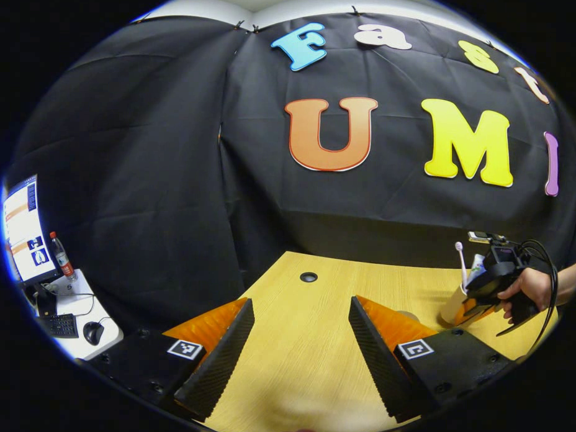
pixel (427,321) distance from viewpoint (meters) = 0.297
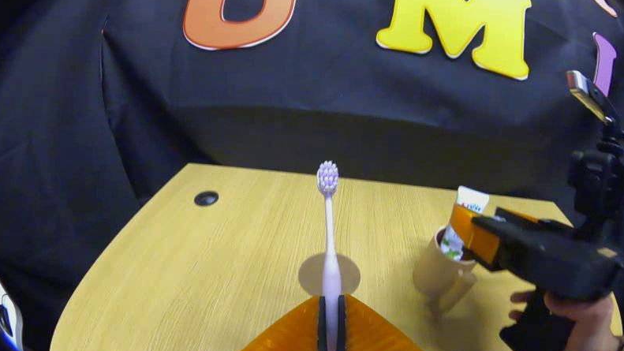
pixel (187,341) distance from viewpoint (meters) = 0.197
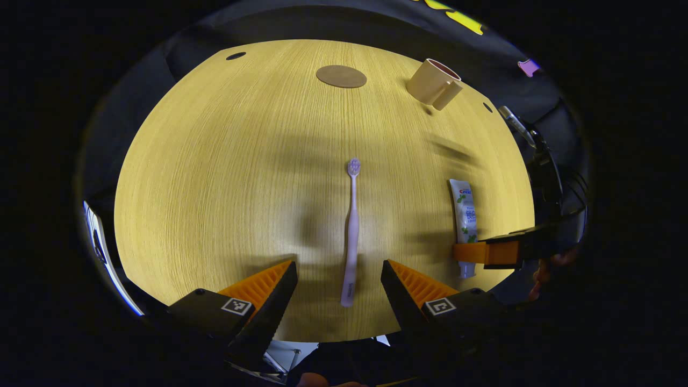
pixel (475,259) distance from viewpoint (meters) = 0.132
